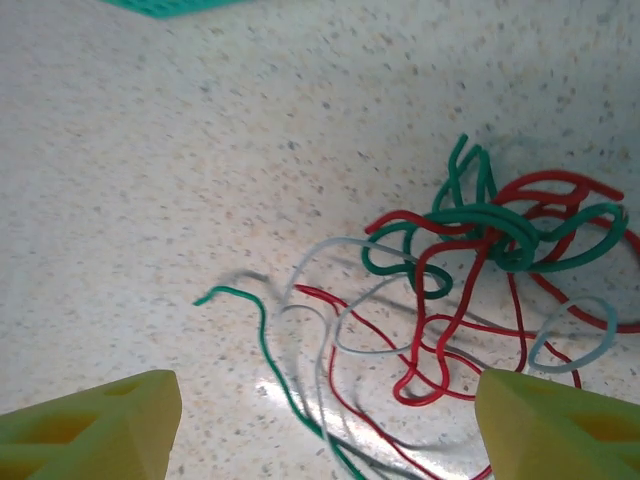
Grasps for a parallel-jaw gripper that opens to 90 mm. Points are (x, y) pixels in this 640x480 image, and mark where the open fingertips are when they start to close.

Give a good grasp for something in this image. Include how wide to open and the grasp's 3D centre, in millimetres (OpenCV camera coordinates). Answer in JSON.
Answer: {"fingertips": [[403, 322], [538, 234]], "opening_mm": 61, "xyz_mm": [56, 14, 151]}

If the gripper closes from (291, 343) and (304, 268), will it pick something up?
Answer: No

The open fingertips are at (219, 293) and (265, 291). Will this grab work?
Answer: No

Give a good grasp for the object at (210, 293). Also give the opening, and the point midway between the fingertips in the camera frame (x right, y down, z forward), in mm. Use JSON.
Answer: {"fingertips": [[231, 316], [234, 265]], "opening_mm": 27, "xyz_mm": [-47, 25, 207]}

